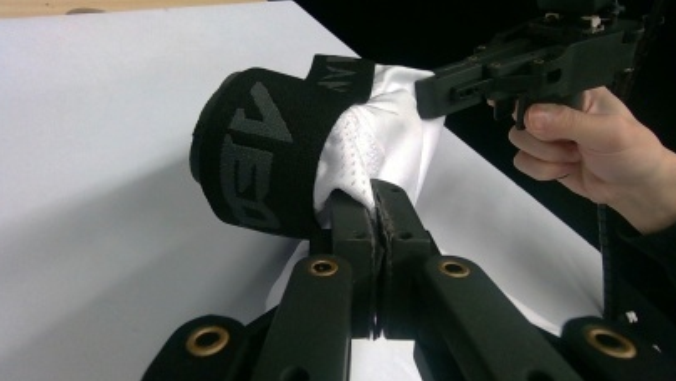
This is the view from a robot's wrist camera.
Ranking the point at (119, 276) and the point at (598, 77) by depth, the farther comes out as the point at (598, 77).
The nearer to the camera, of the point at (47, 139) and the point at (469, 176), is the point at (47, 139).
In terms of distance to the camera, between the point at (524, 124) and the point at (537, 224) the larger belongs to the point at (537, 224).
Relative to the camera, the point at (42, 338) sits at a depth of 14.0 centimeters.
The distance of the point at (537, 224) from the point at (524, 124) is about 20.6 centimeters.
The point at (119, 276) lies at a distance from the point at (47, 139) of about 9.4 centimeters.
